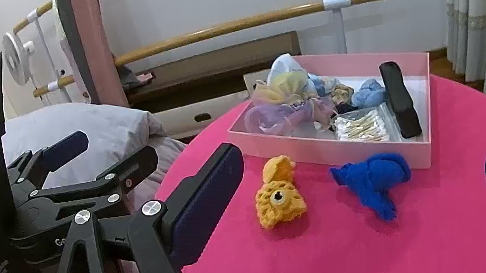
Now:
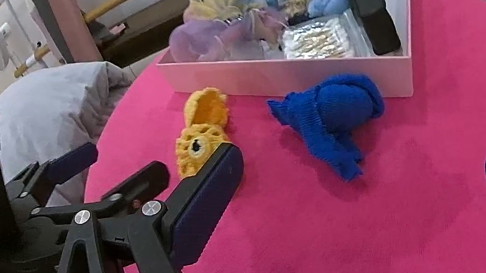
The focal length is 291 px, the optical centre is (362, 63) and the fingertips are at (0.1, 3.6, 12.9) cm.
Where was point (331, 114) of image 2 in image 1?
[378, 179]
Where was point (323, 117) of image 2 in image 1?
[373, 181]
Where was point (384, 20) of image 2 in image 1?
[411, 114]
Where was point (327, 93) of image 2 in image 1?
[375, 165]
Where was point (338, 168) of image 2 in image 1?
[382, 214]
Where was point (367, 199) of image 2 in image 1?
[399, 234]
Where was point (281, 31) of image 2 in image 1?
[333, 116]
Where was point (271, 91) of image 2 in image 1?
[330, 161]
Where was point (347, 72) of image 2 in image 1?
[386, 151]
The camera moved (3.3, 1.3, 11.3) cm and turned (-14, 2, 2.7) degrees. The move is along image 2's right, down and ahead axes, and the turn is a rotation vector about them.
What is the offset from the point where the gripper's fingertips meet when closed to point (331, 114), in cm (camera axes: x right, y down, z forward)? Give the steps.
Same point in image 1: (378, 179)
Lens distortion: small
Corrected for the turn = (378, 179) rotated by (14, -2, -2.7) degrees = (371, 102)
Shift in x = 371 − 331 = 40 px
Pixels from centre = 371 − 362 = 9 px
Depth = (focal length × move right − pixels from centre × move ahead) / shift = (291 × 3.3 − 9 × 11.3) / 40 = (960.3 − 101.7) / 40 = 858.6 / 40 = 21.5 cm
Right of the camera = (x − centre x) × depth / focal length = (331 − 362) × 21.5 / 291 = -2.3 cm
Down from the camera = (y − centre y) × depth / focal length = (114 − 63) × 21.5 / 291 = 3.8 cm
From the fingertips = (right, down, depth) − fingertips = (-2.3, 3.8, 21.5) − (0.1, 3.6, 12.9) = (-2.4, 0.2, 8.6) cm
If I closed now, would that point be between the fingertips? no
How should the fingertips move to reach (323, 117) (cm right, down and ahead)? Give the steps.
Same point in image 1: (373, 181)
Lens distortion: small
Corrected for the turn = (373, 181) rotated by (14, -2, -2.7) degrees = (366, 104)
Shift in x = 366 − 323 = 43 px
Pixels from centre = 366 − 362 = 4 px
Depth = (focal length × move right − pixels from centre × move ahead) / shift = (291 × 3.3 − 4 × 11.3) / 43 = (960.3 − 45.2) / 43 = 915.1 / 43 = 21.3 cm
Right of the camera = (x − centre x) × depth / focal length = (323 − 362) × 21.3 / 291 = -2.9 cm
Down from the camera = (y − centre y) × depth / focal length = (117 − 63) × 21.3 / 291 = 4.0 cm
From the fingertips = (right, down, depth) − fingertips = (-2.9, 4.0, 21.3) − (0.1, 3.6, 12.9) = (-3.0, 0.4, 8.4) cm
If I closed now, would that point be between the fingertips? no
